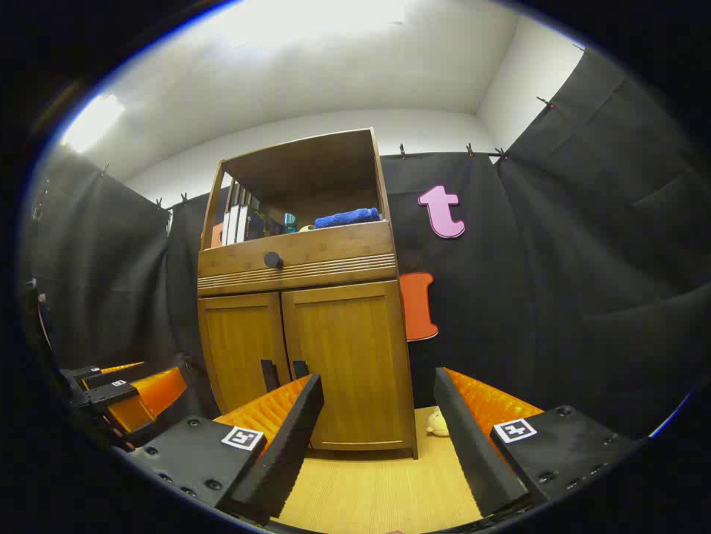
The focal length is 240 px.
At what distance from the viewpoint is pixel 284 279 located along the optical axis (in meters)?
0.570

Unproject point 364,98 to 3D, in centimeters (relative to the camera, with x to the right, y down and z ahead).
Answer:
(5.7, -203.9, 191.5)

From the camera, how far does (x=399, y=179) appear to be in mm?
1110

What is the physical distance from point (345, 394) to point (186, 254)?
1.302m

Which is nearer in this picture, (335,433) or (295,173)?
(335,433)

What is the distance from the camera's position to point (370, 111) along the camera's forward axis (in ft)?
6.775

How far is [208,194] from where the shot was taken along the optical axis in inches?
50.09

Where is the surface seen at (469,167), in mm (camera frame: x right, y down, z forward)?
(617, -628, 1087)

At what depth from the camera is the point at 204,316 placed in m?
0.569

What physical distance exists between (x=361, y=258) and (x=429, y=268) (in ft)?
1.671

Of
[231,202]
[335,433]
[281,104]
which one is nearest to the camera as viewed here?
[335,433]

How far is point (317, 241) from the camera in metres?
0.586

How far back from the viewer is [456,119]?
2003 mm

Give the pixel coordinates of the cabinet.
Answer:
(306,348)

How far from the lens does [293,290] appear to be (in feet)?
1.857

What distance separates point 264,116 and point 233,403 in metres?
2.794

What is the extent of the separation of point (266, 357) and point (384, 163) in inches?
45.62

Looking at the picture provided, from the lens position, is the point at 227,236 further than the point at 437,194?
No
